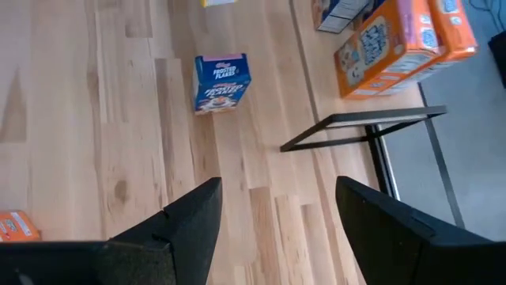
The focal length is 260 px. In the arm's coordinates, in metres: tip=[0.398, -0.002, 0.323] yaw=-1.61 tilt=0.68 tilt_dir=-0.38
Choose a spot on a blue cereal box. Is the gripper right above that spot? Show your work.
Blue cereal box: pixel (222, 77)
Where the gripper would land: (210, 207)
Error right in the picture ≈ -0.005 m, ignoring height (the point only appears right of the landing spot because of the viewpoint)
Error up in the picture ≈ 0.164 m
Picture right, in the arm's axes = (cos(yaw), sin(yaw)) = (cos(-1.61), sin(-1.61)) = (-0.039, -0.999)
Picture up, in the arm's axes = (-sin(yaw), cos(yaw)) = (0.999, -0.039)
Move = error right × picture right + error up × picture up = -0.005 × (-0.039, -0.999) + 0.164 × (0.999, -0.039) = (0.164, -0.001) m
Goal = tip + move = (0.398, -0.002) + (0.164, -0.001) = (0.562, -0.003) m
Length of the move = √(0.164² + (-0.001)²) = 0.164 m
Lined up (within 0.02 m)? 0.164 ≥ 0.02, so no
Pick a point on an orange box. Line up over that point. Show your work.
Orange box: pixel (392, 46)
Where the gripper would land: (210, 207)
Error right in the picture ≈ 0.157 m
Error up in the picture ≈ 0.159 m
Picture right, in the arm's axes = (cos(yaw), sin(yaw)) = (cos(-1.61), sin(-1.61)) = (-0.039, -0.999)
Picture up, in the arm's axes = (-sin(yaw), cos(yaw)) = (0.999, -0.039)
Move = error right × picture right + error up × picture up = 0.157 × (-0.039, -0.999) + 0.159 × (0.999, -0.039) = (0.153, -0.163) m
Goal = tip + move = (0.398, -0.002) + (0.153, -0.163) = (0.551, -0.165) m
Length of the move = √(0.153² + (-0.163)²) = 0.224 m
Lined up before the move (within 0.02 m)? 0.224 ≥ 0.02, so no
